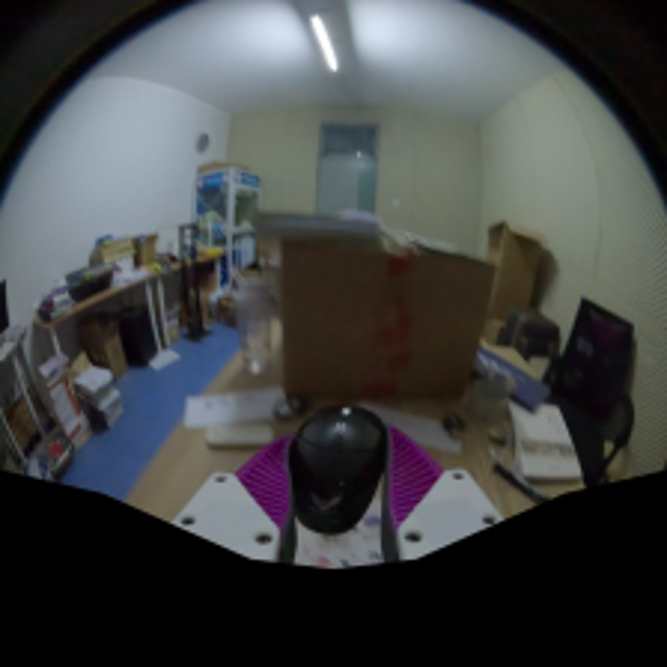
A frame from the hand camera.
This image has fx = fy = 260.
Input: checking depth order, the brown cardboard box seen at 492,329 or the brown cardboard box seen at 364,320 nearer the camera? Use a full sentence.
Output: The brown cardboard box seen at 492,329 and the brown cardboard box seen at 364,320 differ in depth, and the closer of them is the brown cardboard box seen at 364,320.
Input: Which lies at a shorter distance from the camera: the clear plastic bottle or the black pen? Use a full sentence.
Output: Between the clear plastic bottle and the black pen, the one that comes first in depth is the black pen.
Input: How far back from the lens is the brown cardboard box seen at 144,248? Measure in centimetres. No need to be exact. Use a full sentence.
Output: The brown cardboard box seen at 144,248 is at a depth of 188cm.
